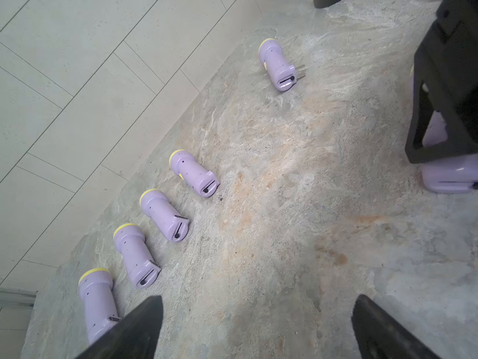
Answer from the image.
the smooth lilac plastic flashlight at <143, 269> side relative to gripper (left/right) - left
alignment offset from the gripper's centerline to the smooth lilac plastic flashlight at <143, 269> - left by 16cm, then down by 13cm
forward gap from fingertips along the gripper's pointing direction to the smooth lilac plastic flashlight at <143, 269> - 14cm
